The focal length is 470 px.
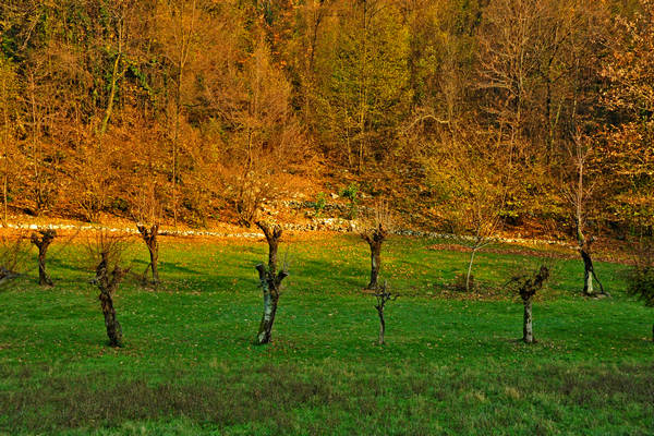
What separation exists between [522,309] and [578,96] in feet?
155

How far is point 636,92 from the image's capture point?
4125cm

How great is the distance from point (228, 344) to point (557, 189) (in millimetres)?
48758

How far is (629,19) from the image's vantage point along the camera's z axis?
6531 cm

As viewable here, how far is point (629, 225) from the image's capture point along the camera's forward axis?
52.4 metres

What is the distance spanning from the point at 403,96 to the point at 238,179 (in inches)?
1287

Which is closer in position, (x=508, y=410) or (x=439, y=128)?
(x=508, y=410)

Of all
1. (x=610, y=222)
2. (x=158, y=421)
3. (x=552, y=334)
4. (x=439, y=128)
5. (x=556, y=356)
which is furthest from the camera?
(x=439, y=128)

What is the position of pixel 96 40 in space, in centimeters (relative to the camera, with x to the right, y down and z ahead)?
(-2678, -2057, 5475)

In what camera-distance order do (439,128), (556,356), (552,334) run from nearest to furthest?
1. (556,356)
2. (552,334)
3. (439,128)

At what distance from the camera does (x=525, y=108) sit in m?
63.6

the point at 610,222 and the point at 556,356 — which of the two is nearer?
the point at 556,356

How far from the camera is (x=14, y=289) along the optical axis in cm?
2680

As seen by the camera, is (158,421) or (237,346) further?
(237,346)

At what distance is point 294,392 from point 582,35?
62945 millimetres

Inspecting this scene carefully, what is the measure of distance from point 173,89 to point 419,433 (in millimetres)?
59707

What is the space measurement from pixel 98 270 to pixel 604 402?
60.1 ft

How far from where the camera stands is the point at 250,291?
2967cm

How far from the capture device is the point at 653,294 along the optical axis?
20.0 metres

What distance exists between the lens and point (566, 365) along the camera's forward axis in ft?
54.7

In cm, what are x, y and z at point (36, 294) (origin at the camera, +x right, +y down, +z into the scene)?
(-1597, 423, 2592)

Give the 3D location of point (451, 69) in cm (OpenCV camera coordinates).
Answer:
(1911, -2279, 7219)

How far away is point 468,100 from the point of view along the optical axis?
2921 inches
